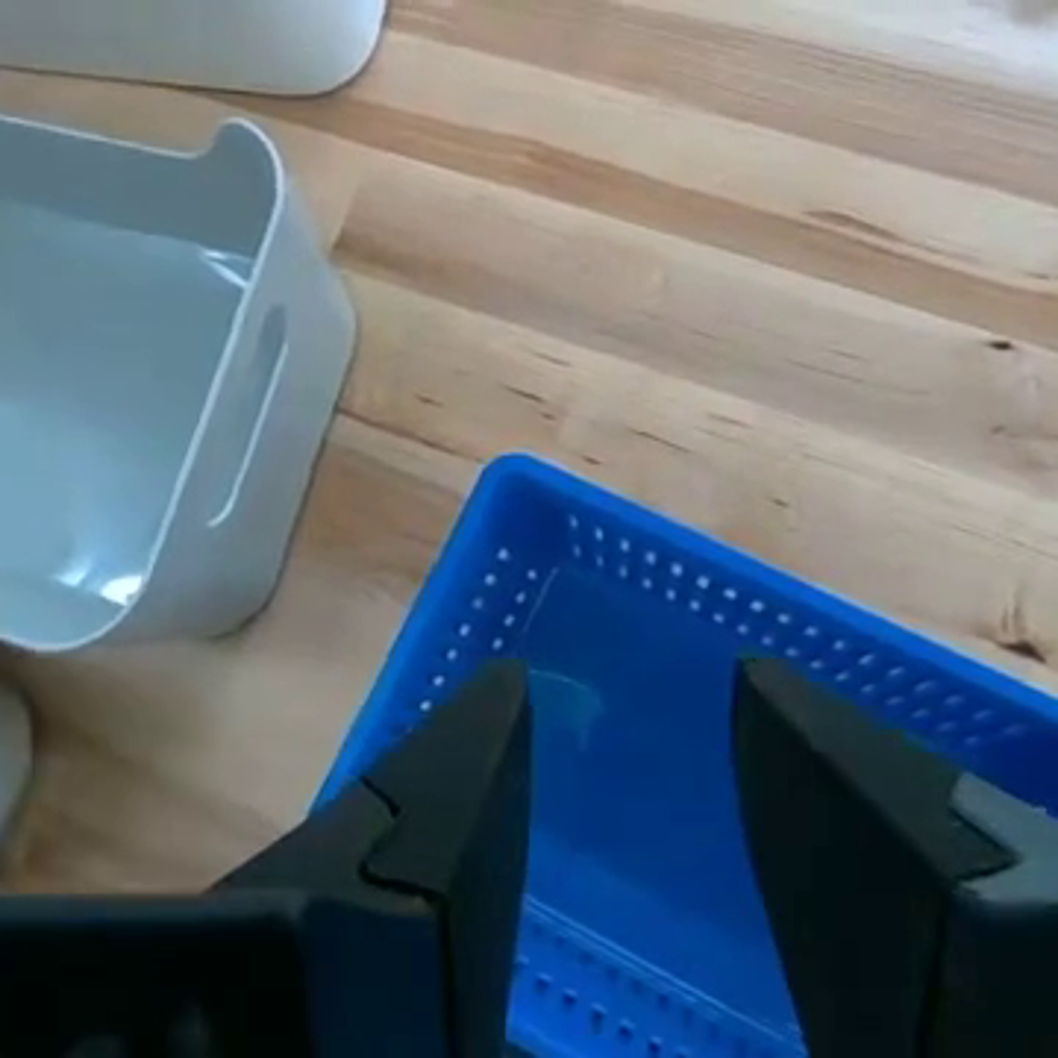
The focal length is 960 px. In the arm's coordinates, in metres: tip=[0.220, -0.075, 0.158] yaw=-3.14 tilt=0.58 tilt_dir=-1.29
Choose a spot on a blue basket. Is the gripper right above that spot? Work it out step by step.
Blue basket: at (653, 747)
Going straight down, the gripper lands at: (679, 708)
Offset right in the image ≈ -0.007 m
Offset up in the image ≈ -0.011 m
Image right, in the arm's axes = (cos(yaw), sin(yaw)) = (cos(-3.14), sin(-3.14)) = (-1.000, -0.002)
Image up, in the arm's axes = (-sin(yaw), cos(yaw)) = (0.002, -1.000)
Move = offset right × image right + offset up × image up = -0.007 × (-1.000, -0.002) + (-0.011) × (0.002, -1.000) = (0.007, 0.011) m
New position = tip + move = (0.220, -0.075) + (0.007, 0.011) = (0.227, -0.064) m
Distance to move = √(0.007² + 0.011²) = 0.013 m
Lined up (within 0.02 m)? 0.013 < 0.02, so yes
